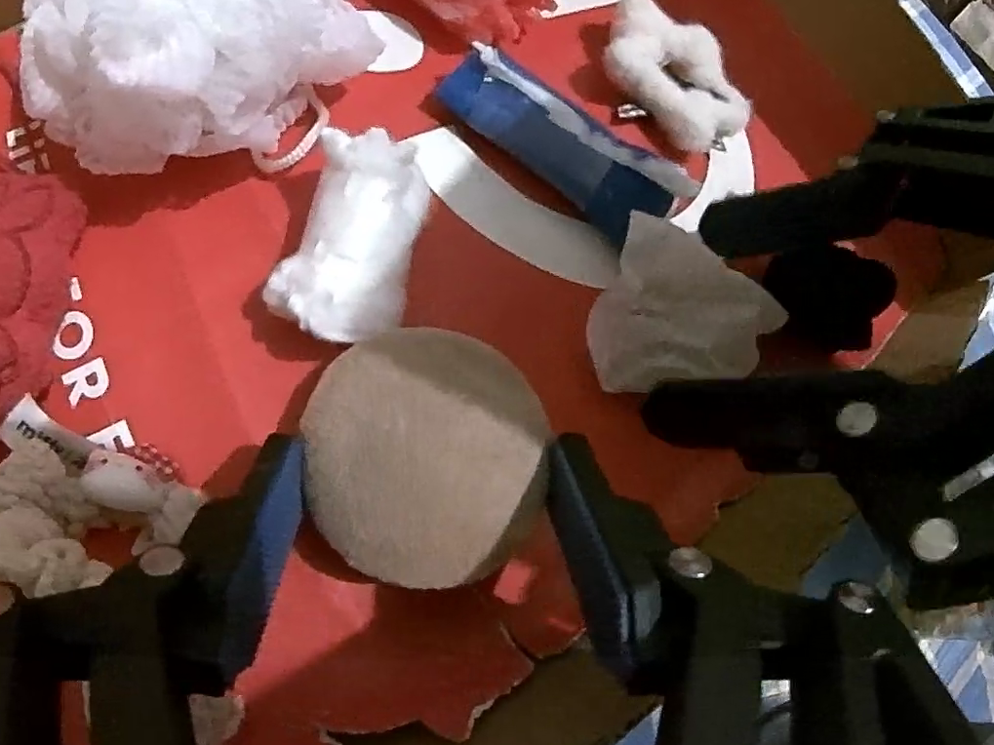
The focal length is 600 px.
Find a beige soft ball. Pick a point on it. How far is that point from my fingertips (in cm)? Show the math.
Where the fingertips would meet: pixel (422, 452), depth ≈ 13.1 cm
Beige soft ball: pixel (424, 431), depth ≈ 11.4 cm
Forward = object depth - fingertip depth = 11.4 - 13.1 = -1.7 cm
Right of the fingertips ≈ 0.0 cm
Down from the fingertips ≈ -0.9 cm
Distance = √(forward² + right² + down²) = √((-1.7)² + 0.0² + (-0.9)²) = 1.9 cm
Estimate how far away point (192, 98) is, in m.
0.110
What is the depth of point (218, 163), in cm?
15.6
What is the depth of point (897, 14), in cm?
14.4
